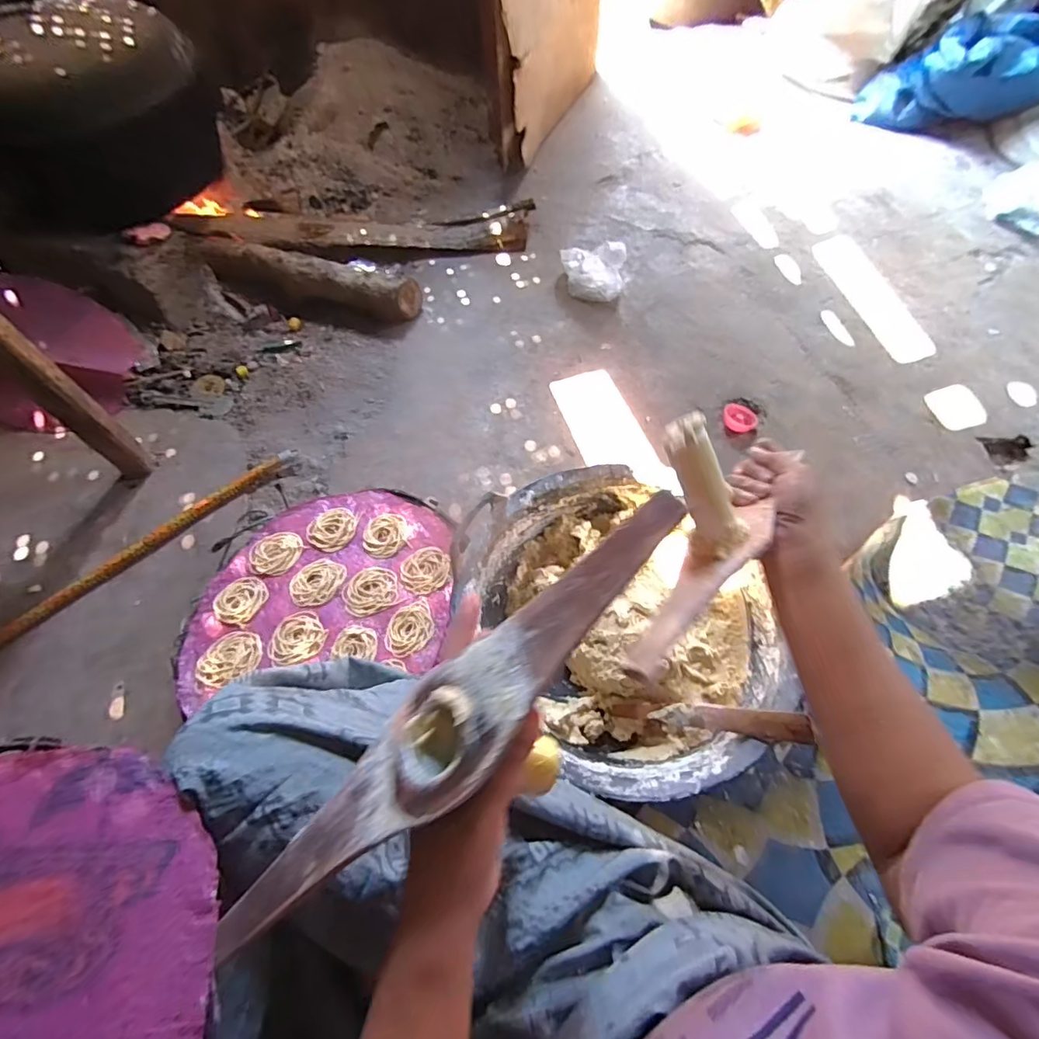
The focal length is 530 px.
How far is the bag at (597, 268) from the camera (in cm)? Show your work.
Edge pixels: (560, 259), (627, 259)
Real size ≈ 14.7 cm
Size in the image = 627 - 560 = 67 px
Depth = focal length * real size / size in the image = 530 * 14.7 / 67 = 116.3 cm
